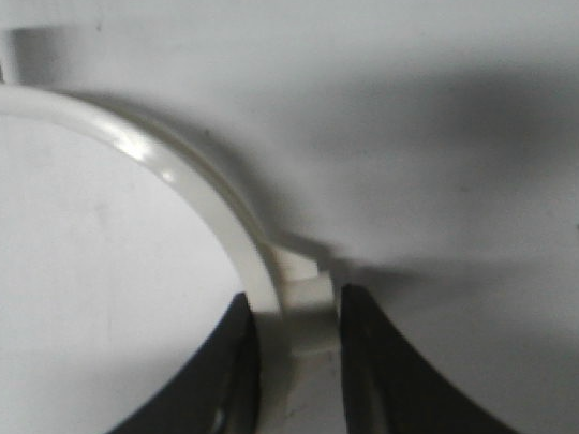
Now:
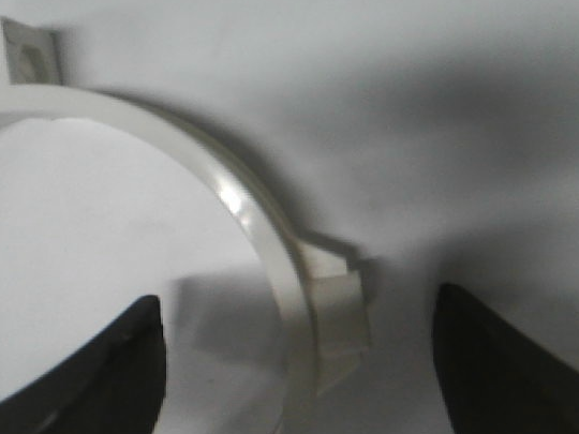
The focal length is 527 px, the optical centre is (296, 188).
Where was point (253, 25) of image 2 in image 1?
out of view
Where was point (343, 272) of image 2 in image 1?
moved
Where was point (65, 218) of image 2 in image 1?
out of view
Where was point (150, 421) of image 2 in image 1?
on the gripper
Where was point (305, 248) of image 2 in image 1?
moved
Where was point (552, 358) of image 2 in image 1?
on the gripper
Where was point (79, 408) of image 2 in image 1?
on the gripper
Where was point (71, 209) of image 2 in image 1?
out of view
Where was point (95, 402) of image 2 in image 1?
on the gripper
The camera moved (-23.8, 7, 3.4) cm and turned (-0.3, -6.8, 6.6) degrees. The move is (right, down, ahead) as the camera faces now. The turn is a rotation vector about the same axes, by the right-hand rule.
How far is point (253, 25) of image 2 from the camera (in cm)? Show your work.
Match in image 1: out of view, so can't triangulate
Depth: about 12.6 cm
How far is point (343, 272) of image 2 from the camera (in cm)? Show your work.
Match in image 1: it moved, so can't triangulate
Depth: about 11.4 cm
